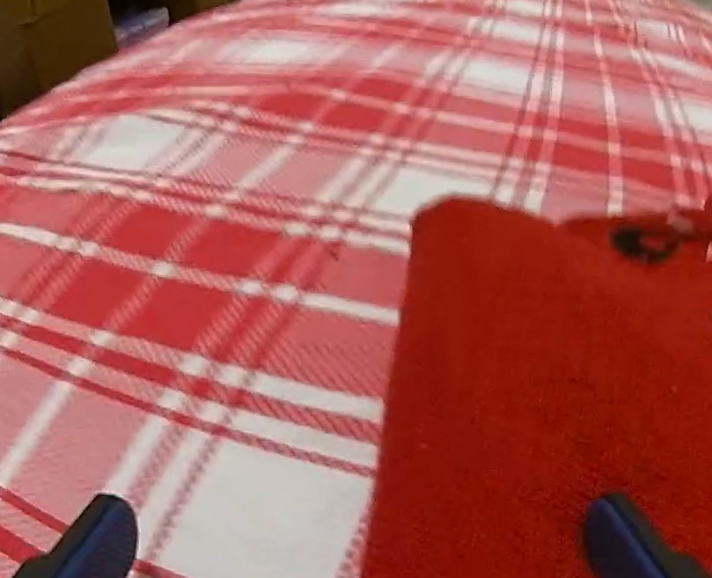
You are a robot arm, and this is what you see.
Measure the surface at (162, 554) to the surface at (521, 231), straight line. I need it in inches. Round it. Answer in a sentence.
Measured point to point, the surface at (162, 554) and the surface at (521, 231) are 5 inches apart.
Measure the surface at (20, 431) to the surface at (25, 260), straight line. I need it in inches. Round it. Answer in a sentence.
Measured point to point, the surface at (20, 431) and the surface at (25, 260) are 4 inches apart.
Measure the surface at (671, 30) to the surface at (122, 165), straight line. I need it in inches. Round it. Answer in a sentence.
Measured point to point, the surface at (671, 30) and the surface at (122, 165) are 26 inches apart.
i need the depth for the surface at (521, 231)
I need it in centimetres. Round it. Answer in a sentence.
From the lens, the surface at (521, 231) is about 16 centimetres away.
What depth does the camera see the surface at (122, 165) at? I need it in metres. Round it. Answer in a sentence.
The surface at (122, 165) is at a depth of 0.26 metres.
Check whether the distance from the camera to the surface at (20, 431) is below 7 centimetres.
No.
